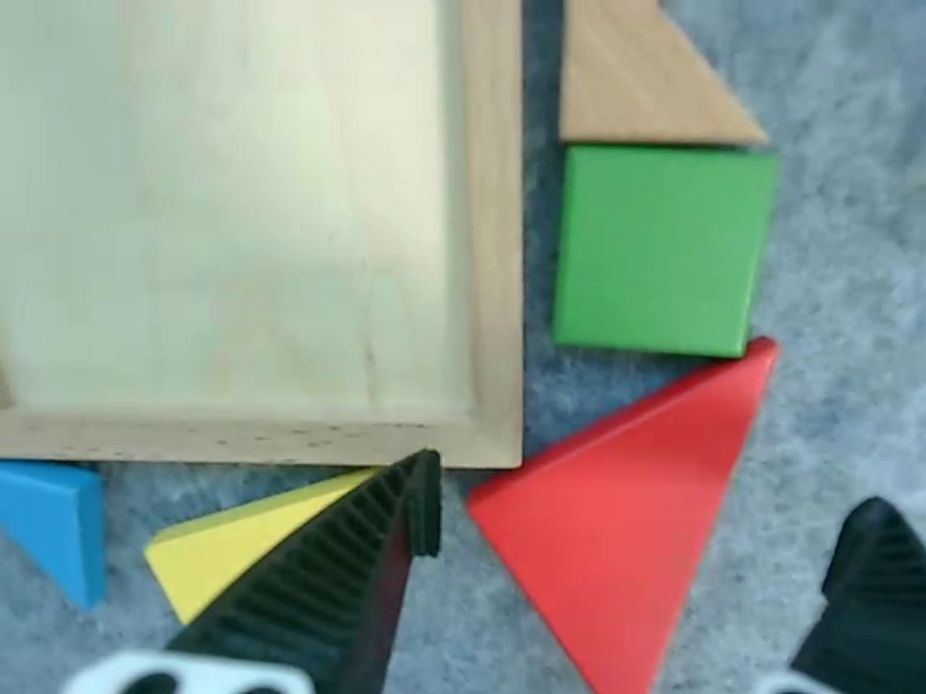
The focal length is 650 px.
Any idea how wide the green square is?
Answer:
My estimate is 0.034 m.
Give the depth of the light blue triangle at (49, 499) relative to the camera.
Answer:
It's 0.138 m away.
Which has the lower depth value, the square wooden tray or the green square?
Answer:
That would be the green square.
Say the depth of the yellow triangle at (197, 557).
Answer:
Maybe 0.142 m.
